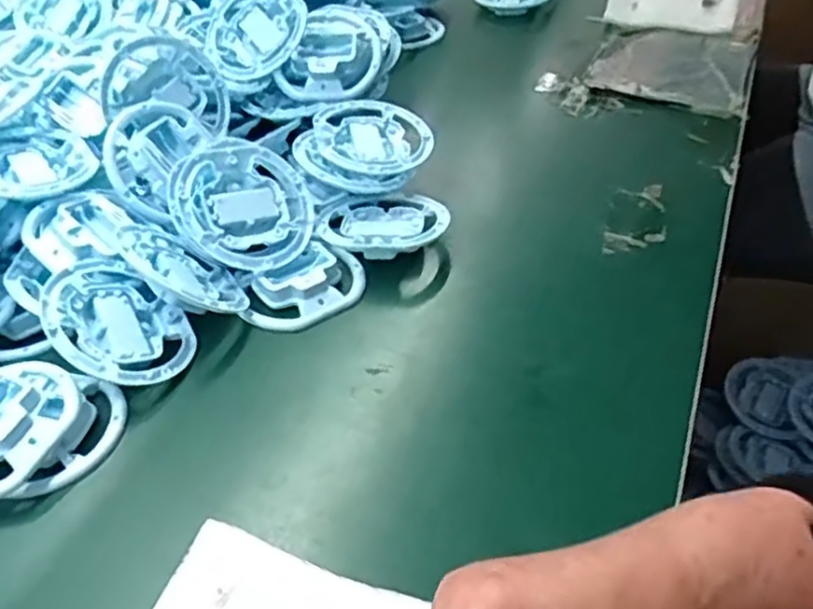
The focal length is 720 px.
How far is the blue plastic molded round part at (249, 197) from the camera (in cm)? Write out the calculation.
Endpoints: (168, 205), (312, 205)
Actual size: about 11.3 cm
Size in pixels = 312 - 168 = 144 px
Distance = focal length * actual size / size in pixels = 720 * 11.3 / 144 = 56.5 cm
